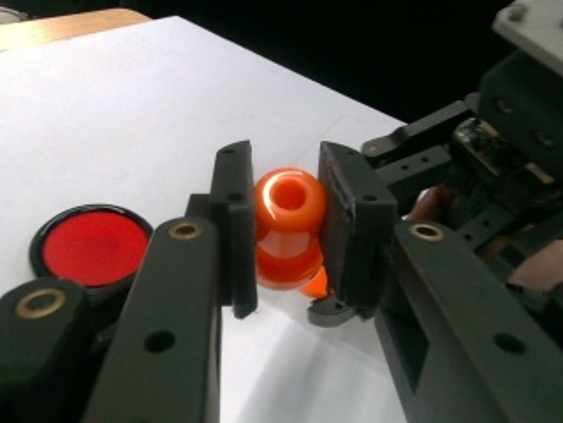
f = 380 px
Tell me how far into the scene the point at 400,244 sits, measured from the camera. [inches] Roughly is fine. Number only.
3

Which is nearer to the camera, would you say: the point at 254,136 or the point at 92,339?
point at 92,339

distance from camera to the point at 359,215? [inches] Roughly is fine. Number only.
3

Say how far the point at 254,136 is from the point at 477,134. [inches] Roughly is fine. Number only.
9

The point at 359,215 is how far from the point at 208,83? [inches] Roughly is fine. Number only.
15

